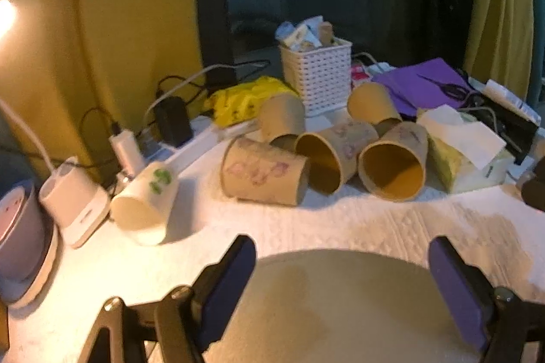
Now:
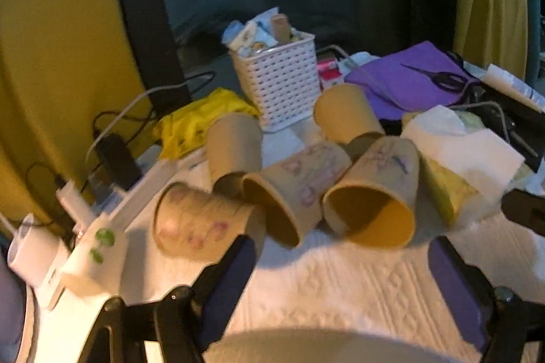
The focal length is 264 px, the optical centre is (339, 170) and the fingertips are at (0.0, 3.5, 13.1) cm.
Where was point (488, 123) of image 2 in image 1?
[481, 120]
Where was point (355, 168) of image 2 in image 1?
[384, 136]
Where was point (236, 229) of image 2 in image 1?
[294, 171]
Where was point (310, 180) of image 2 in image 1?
[351, 141]
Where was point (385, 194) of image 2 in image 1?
[407, 152]
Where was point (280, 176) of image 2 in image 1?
[330, 135]
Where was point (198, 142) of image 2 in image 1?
[249, 115]
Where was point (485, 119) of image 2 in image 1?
[480, 119]
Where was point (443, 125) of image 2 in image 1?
[447, 118]
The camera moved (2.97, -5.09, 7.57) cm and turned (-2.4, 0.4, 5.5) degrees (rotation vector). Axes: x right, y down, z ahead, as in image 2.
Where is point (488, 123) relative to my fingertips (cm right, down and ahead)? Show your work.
Match in image 1: (481, 120)
Lens distortion: too large to triangulate
Estimated depth ≈ 29.1 cm
Right of the camera ≈ 18.8 cm
Down from the camera ≈ -5.9 cm
From the fingertips = (right, down, depth) - fingertips = (18.8, -5.9, 29.1) - (0.0, 3.5, 13.1) = (18.8, -9.4, 16.0) cm
Would the fingertips close on that exact spot? no
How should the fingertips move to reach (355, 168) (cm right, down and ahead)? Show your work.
Match in image 1: (384, 136)
Lens distortion: small
Without the rotation = (384, 136) rotated by (2.4, -0.4, -5.5) degrees = (378, 121)
Disparity in y = 121 - 168 = -47 px
Pixels from centre = 121 - 170 = -49 px
Depth = (focal length · move down - pixels from centre · move ahead) / disparity = (264 · (-5.09) - (-49) · 7.57) / (-47) = (-1343.76 - (-370.93)) / (-47) = -972.83 / (-47) = 20.7 cm
Right of the camera = (x - centre x) · depth / focal length = (355 - 339) · 20.7 / 264 = 1.3 cm
Down from the camera = (y - centre y) · depth / focal length = (168 - 170) · 20.7 / 264 = -0.2 cm
From the fingertips = (right, down, depth) - fingertips = (1.3, -0.2, 20.7) - (0.0, 3.5, 13.1) = (1.3, -3.7, 7.6) cm
Would the fingertips close on that exact spot? no
